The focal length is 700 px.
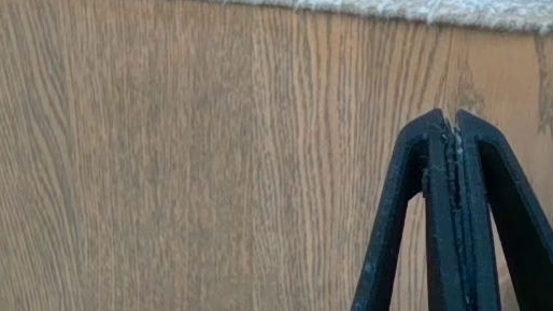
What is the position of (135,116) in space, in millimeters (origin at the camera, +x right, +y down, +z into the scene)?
(-94, -26, 501)

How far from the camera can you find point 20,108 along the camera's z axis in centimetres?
51.6

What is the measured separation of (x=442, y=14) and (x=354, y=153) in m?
0.12

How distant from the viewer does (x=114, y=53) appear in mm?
485

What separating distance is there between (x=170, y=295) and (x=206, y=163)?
120 mm

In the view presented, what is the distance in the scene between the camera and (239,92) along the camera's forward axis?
47.9cm

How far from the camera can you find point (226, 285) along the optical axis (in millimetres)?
544

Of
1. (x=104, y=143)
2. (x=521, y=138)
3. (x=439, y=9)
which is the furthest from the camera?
(x=104, y=143)

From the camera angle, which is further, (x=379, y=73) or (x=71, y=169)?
(x=71, y=169)

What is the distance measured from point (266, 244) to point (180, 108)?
118 millimetres

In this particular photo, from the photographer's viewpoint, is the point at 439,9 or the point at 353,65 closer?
the point at 439,9

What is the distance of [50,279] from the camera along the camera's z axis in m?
0.57

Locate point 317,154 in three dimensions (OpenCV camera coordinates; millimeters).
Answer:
(30, 0, 486)

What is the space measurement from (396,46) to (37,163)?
27.2 centimetres

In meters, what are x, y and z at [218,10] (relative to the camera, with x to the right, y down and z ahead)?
(-0.034, -0.092, 0.460)

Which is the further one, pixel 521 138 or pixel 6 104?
pixel 6 104

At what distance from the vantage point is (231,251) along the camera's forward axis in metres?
0.53

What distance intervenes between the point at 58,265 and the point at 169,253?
9.0 cm

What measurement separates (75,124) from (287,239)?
0.552 ft

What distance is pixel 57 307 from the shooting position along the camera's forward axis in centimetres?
58.4

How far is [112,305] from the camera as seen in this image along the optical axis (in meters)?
0.57

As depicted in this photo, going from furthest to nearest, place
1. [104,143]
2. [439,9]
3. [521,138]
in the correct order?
1. [104,143]
2. [521,138]
3. [439,9]

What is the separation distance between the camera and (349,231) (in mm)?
507
